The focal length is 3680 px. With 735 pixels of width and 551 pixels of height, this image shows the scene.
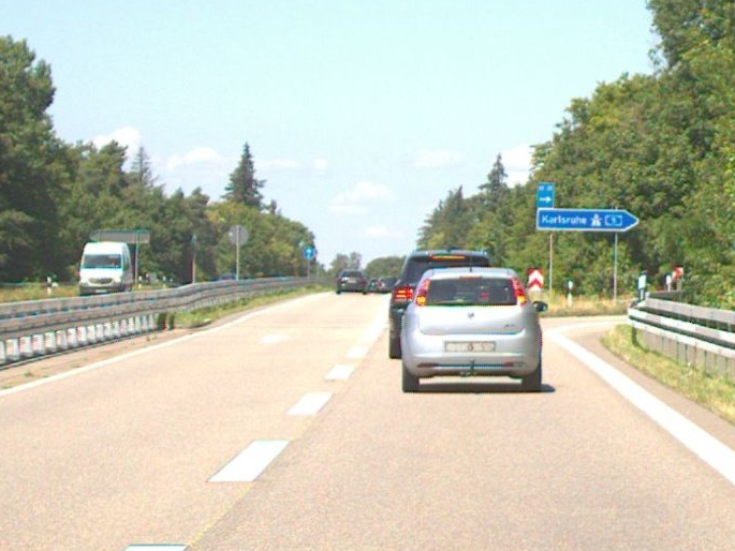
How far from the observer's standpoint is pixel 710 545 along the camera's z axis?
21.4 metres

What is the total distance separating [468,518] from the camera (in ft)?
77.6

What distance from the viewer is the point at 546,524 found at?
75.4 feet

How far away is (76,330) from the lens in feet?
210

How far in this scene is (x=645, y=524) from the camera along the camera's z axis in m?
23.0
